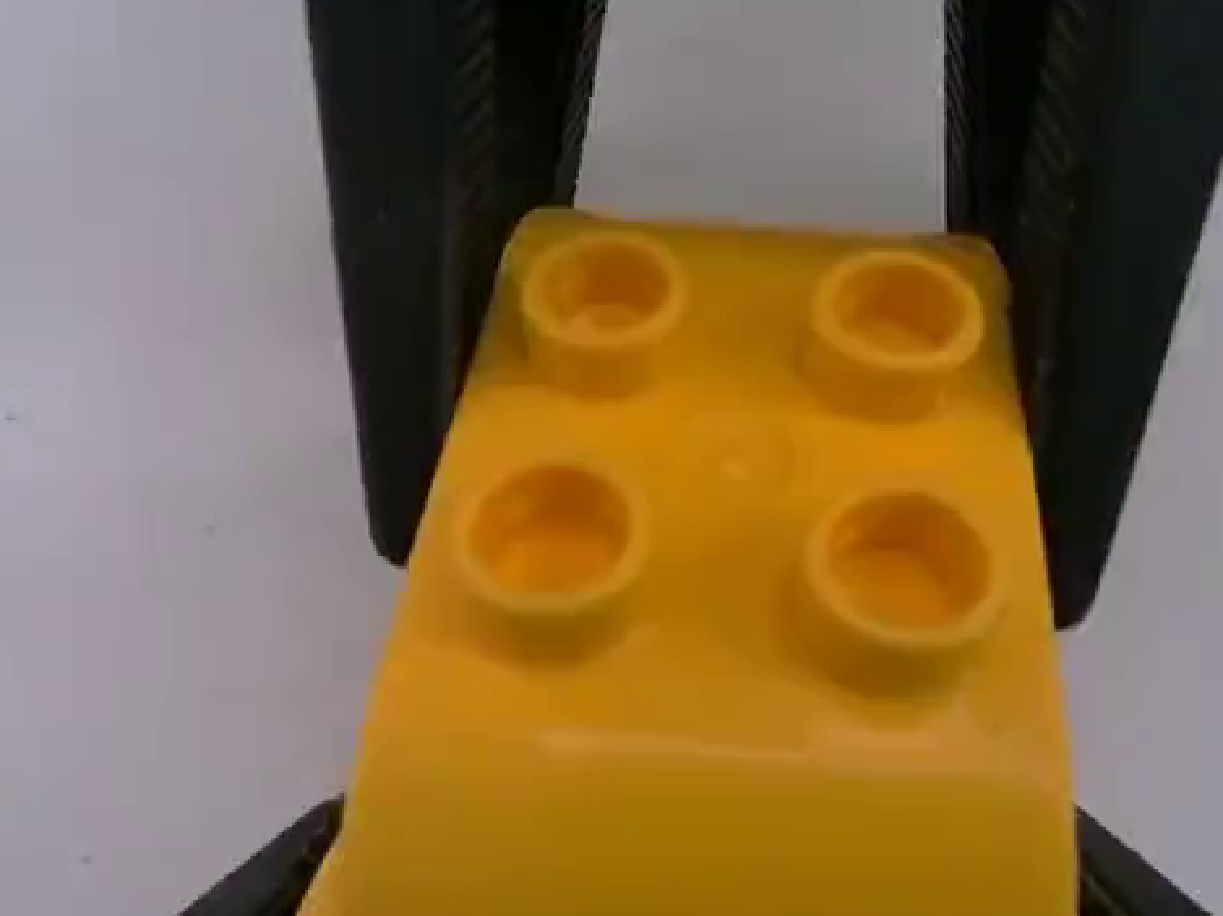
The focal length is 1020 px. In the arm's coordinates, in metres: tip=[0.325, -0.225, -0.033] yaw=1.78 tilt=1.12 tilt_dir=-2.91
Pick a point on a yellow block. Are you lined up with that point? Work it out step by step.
Yellow block: at (736, 658)
Spot straight below the gripper: (684, 852)
Error right in the image: about 0.006 m
Error up in the image: about -0.006 m (as if seen from straight overhead; perspective puts the point's pixel above the landing spot)
Image right, in the arm's axes = (cos(yaw), sin(yaw)) = (cos(1.78), sin(1.78)) = (-0.208, 0.978)
Image up, in the arm's axes = (-sin(yaw), cos(yaw)) = (-0.978, -0.208)
Move = error right * image right + error up * image up = 0.006 * (-0.208, 0.978) + (-0.006) * (-0.978, -0.208) = (0.005, 0.007) m
Target = tip + move = (0.325, -0.225) + (0.005, 0.007) = (0.330, -0.218) m
Distance to move = sqrt(0.005^2 + 0.007^2) = 0.009 m
Lined up (within 0.02 m)? 0.009 < 0.02, so yes
